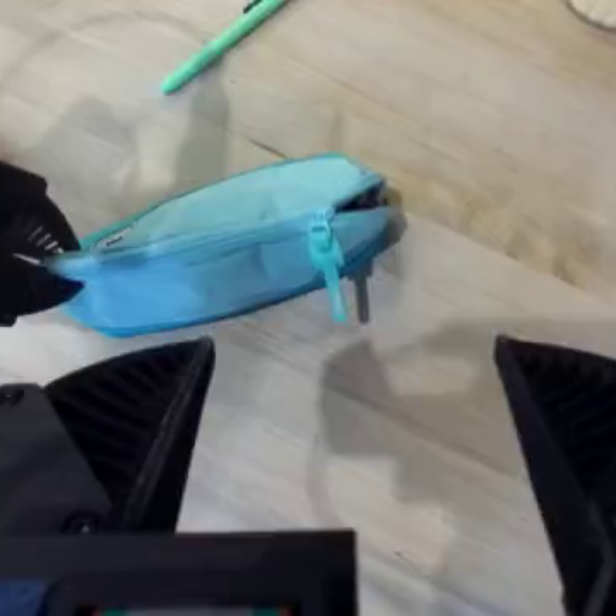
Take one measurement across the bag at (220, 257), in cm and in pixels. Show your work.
True size: about 8.1 cm
Endpoints: (215, 185), (224, 316)
Size in the image = sqrt((224 - 215)^2 + (316 - 185)^2) = 131 px
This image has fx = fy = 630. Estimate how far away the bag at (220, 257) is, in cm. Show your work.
Depth = focal length * true size / size in the image = 630 * 8.1 / 131 = 39.0 cm
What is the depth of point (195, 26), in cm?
46.4
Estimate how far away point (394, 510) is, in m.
0.43
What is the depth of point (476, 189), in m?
0.44
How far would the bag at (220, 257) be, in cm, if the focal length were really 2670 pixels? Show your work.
Depth = focal length * true size / size in the image = 2670 * 8.1 / 131 = 165.1 cm
